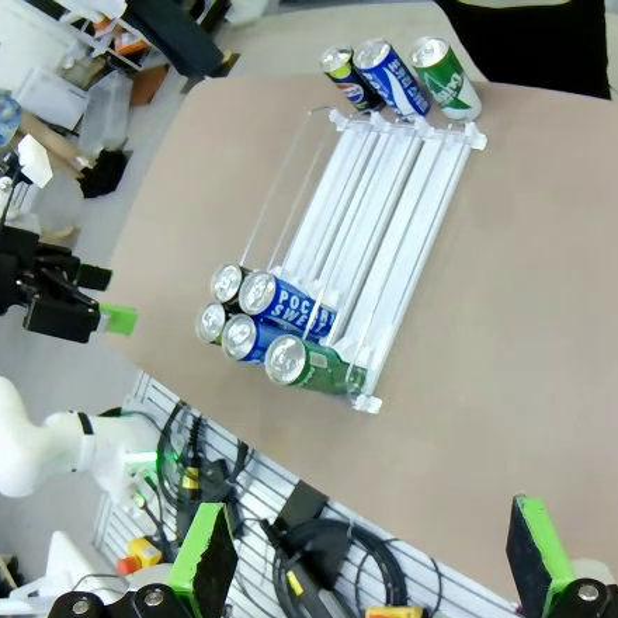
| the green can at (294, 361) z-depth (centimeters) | 51.3 |
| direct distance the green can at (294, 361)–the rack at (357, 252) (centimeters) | 21.7 |
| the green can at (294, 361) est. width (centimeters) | 4.6 |
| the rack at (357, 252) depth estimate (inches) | 26.3 |
